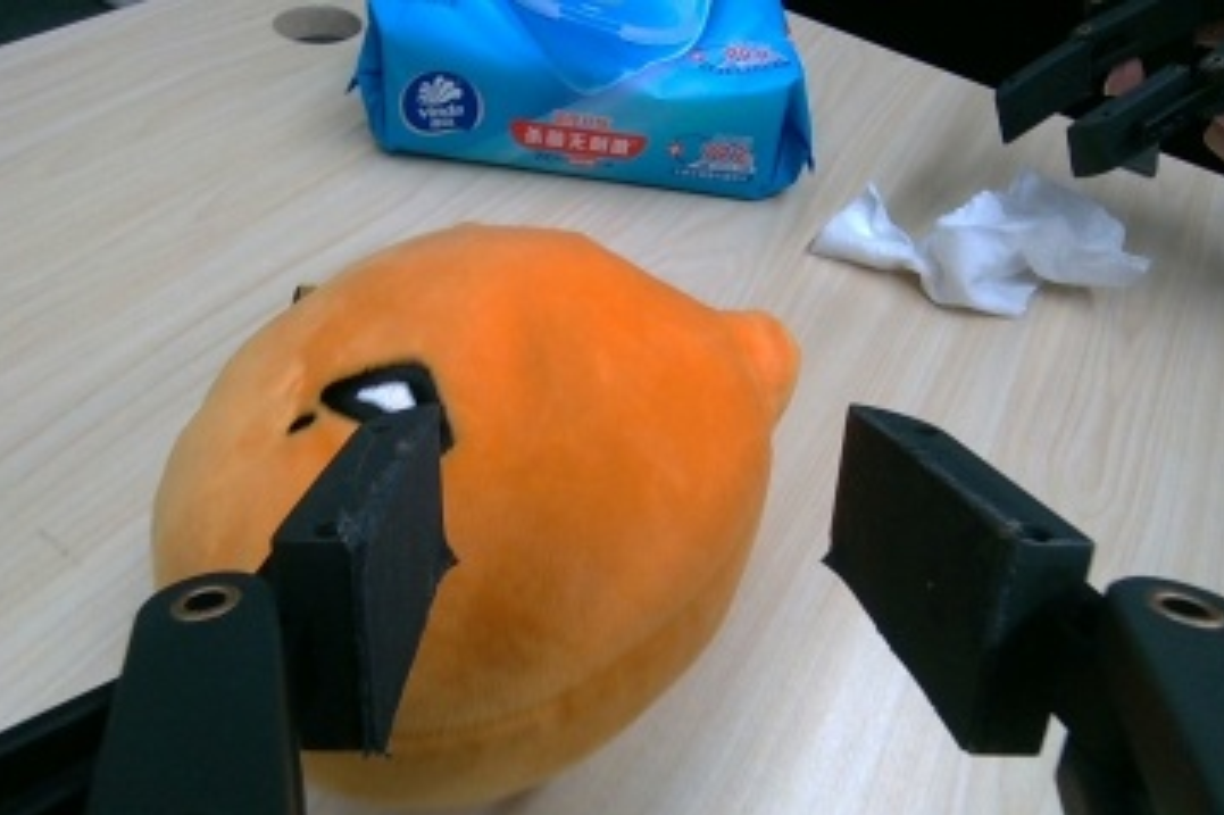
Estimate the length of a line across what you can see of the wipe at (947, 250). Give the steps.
Physical span ≈ 11.8 cm
Edge pixels: (851, 259), (1123, 234)
Apparent span = √((1123 − 851)² + (259 − 234)²) = 273 px
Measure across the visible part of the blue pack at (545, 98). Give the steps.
Physical span ≈ 19.6 cm
Edge pixels: (363, 98), (806, 98)
Apparent span = 806 − 363 = 443 px
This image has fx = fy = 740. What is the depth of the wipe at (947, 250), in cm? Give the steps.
Depth = focal length × physical span / apparent span = 740 × 11.8 / 273 = 32.0 cm
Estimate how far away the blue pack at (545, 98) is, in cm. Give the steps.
Depth = focal length × physical span / apparent span = 740 × 19.6 / 443 = 32.7 cm
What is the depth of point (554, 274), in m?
0.149
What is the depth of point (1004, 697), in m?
0.073
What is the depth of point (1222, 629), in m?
0.061
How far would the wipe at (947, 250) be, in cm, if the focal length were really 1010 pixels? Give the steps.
Depth = focal length × physical span / apparent span = 1010 × 11.8 / 273 = 43.7 cm
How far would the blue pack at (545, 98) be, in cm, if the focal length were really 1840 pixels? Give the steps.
Depth = focal length × physical span / apparent span = 1840 × 19.6 / 443 = 81.4 cm
